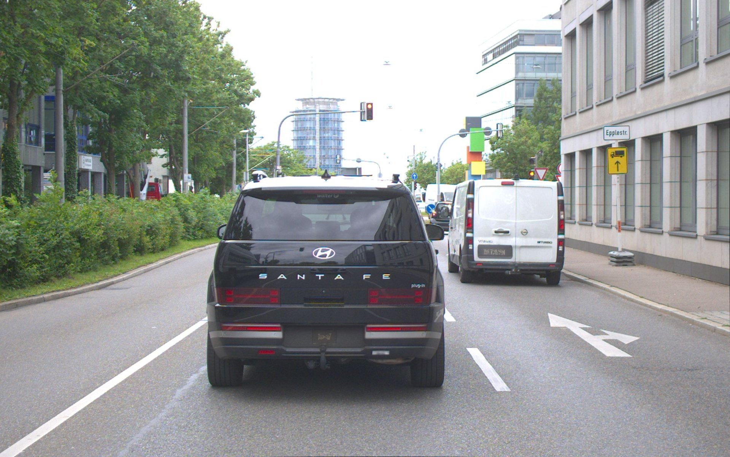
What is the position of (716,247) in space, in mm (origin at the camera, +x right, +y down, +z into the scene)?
(6316, 420, 23279)

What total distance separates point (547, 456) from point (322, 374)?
1969mm

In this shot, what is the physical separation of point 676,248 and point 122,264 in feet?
38.5

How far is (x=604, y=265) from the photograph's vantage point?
2933 centimetres

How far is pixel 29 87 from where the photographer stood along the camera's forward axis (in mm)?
42603

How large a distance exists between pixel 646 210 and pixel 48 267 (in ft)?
44.3

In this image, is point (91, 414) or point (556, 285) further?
point (556, 285)

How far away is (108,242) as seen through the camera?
26.5 m

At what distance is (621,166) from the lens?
94.2 feet

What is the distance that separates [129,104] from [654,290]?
122ft

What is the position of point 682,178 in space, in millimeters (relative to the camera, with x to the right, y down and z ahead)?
(6349, -891, 25876)

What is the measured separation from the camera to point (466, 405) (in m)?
10.0

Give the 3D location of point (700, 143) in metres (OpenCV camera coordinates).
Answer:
(6.71, -1.57, 25.86)

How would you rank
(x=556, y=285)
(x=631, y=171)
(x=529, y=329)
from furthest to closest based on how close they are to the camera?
(x=631, y=171), (x=556, y=285), (x=529, y=329)

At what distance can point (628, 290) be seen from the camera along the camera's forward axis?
22.1 m

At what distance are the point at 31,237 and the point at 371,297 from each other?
1321 cm

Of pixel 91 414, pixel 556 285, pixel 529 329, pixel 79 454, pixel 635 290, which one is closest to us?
pixel 79 454

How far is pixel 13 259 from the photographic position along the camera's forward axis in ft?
66.8

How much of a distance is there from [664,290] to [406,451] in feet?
47.4

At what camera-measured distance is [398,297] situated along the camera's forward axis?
9.20m

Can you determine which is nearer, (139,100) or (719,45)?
(719,45)

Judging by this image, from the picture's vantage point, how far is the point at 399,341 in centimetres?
927

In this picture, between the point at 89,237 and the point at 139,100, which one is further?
the point at 139,100
